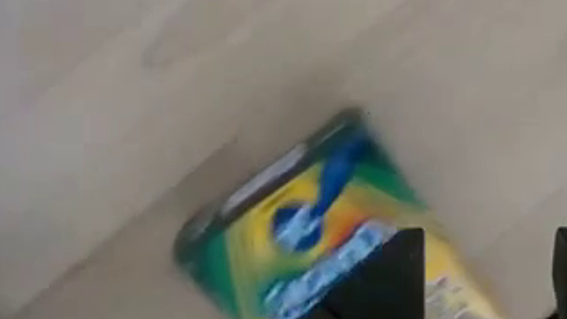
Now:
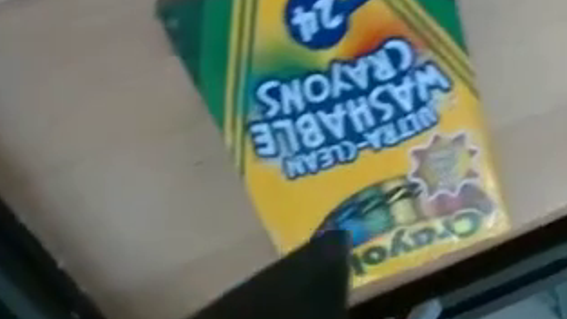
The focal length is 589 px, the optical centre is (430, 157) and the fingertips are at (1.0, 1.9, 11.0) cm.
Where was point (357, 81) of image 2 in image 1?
[342, 266]
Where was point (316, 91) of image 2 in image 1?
[311, 285]
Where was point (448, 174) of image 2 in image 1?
[443, 312]
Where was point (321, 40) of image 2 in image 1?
[305, 243]
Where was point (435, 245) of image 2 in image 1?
out of view
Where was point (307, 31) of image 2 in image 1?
[292, 240]
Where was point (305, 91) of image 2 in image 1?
[302, 288]
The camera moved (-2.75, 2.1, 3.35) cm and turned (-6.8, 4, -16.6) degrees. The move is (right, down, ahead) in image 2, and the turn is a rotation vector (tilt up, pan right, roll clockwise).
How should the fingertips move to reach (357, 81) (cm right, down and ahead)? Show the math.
Same point in image 1: (342, 266)
Lens distortion: small
Without the rotation = (342, 266) rotated by (6.8, -4, 16.6) degrees = (284, 161)
Shift in y = 161 - 81 = 80 px
Pixels from centre = 161 - 157 = 4 px
Depth = (focal length * move down - pixels from centre * move ahead) / shift = (589 * 2.1 - 4 * 3.35) / 80 = (1236.9 - 13.4) / 80 = 1223.5 / 80 = 15.3 cm
Right of the camera = (x - centre x) * depth / focal length = (357 - 430) * 15.3 / 589 = -1.9 cm
Down from the camera = (y - centre y) * depth / focal length = (81 - 157) * 15.3 / 589 = -2.0 cm
From the fingertips = (right, down, depth) - fingertips = (-1.9, -2.0, 15.3) - (1.0, 1.9, 11.0) = (-2.9, -3.9, 4.3) cm
Is that point where the fingertips would close? no
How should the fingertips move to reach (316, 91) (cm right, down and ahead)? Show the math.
Same point in image 1: (311, 285)
Lens distortion: small
Without the rotation = (311, 285) rotated by (6.8, -4, 16.6) degrees = (248, 171)
Shift in y = 171 - 91 = 80 px
Pixels from centre = 171 - 157 = 14 px
Depth = (focal length * move down - pixels from centre * move ahead) / shift = (589 * 2.1 - 14 * 3.35) / 80 = (1236.9 - 46.9) / 80 = 1190 / 80 = 14.9 cm
Right of the camera = (x - centre x) * depth / focal length = (316 - 430) * 14.9 / 589 = -2.9 cm
Down from the camera = (y - centre y) * depth / focal length = (91 - 157) * 14.9 / 589 = -1.7 cm
From the fingertips = (right, down, depth) - fingertips = (-2.9, -1.7, 14.9) - (1.0, 1.9, 11.0) = (-3.9, -3.6, 3.9) cm
Is that point where the fingertips would close? no
